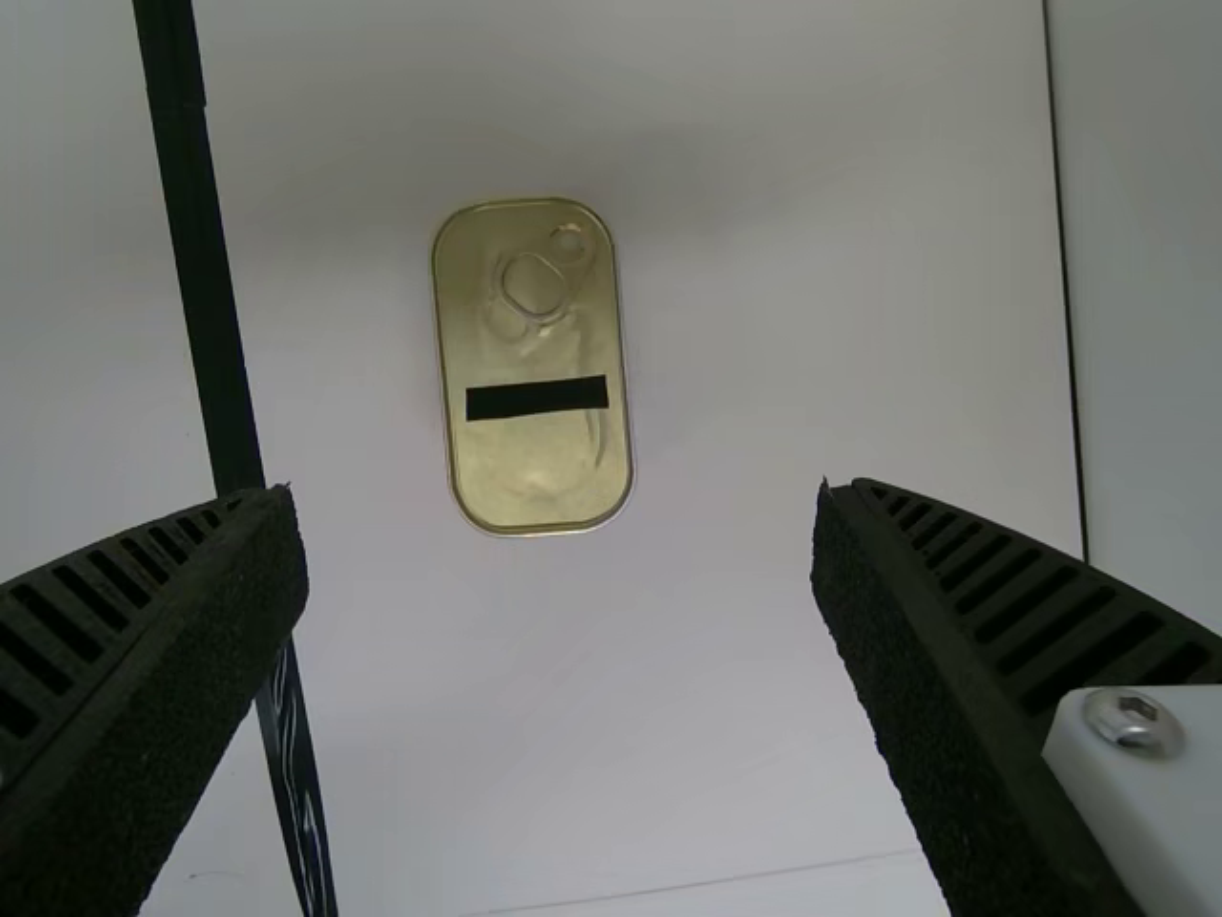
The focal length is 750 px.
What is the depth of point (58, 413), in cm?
26.9
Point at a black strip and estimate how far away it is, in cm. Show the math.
Position in the image: (524, 400)
Endpoints: (467, 405), (606, 391)
Size in the image = √((606 - 467)² + (405 - 391)²) = 140 px
True size ≈ 4.2 cm
Distance = focal length · true size / size in the image = 750 · 4.2 / 140 = 22.5 cm
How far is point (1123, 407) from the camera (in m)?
0.26
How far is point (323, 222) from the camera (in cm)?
26.6
